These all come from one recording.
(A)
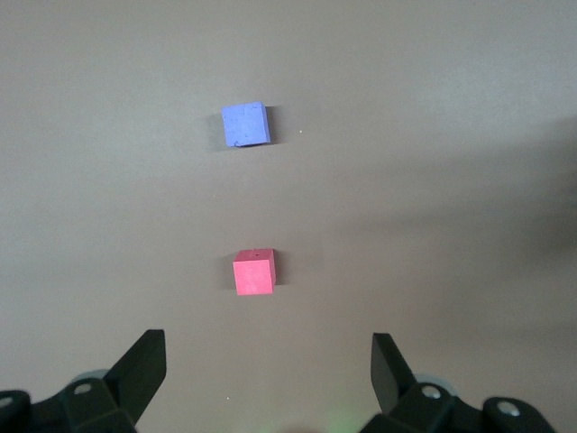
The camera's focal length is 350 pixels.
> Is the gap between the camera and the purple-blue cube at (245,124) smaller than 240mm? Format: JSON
{"result": false}
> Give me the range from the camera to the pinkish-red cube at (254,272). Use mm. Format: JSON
{"result_mm": 571}
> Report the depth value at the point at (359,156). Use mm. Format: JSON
{"result_mm": 580}
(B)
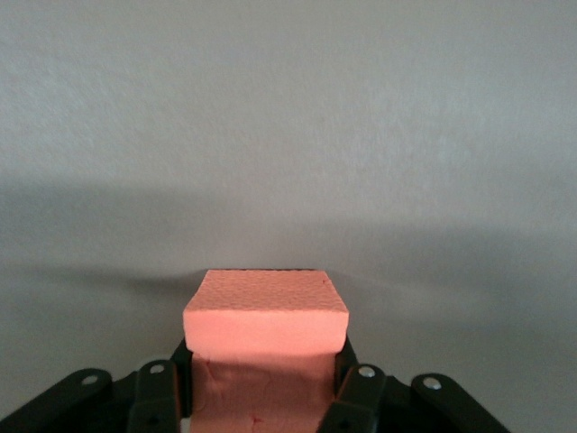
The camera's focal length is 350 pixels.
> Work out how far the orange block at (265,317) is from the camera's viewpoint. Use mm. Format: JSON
{"result_mm": 127}
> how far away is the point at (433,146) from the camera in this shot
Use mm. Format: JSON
{"result_mm": 181}
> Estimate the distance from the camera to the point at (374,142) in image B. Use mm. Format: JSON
{"result_mm": 177}
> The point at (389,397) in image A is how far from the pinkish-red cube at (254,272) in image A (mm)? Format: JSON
{"result_mm": 456}
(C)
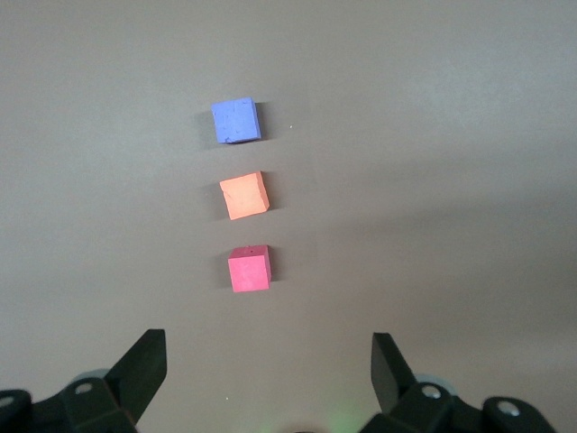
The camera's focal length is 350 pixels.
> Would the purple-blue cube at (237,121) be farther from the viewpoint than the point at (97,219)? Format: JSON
{"result": false}
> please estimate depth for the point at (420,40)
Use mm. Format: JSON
{"result_mm": 550}
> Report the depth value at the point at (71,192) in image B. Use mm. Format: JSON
{"result_mm": 164}
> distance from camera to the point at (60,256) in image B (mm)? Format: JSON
{"result_mm": 166}
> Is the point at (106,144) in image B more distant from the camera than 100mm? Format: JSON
{"result": true}
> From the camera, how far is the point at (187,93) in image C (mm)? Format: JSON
{"result_mm": 569}
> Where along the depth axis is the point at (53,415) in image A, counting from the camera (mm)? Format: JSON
{"result_mm": 99}
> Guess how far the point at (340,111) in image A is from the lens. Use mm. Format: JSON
{"result_mm": 566}
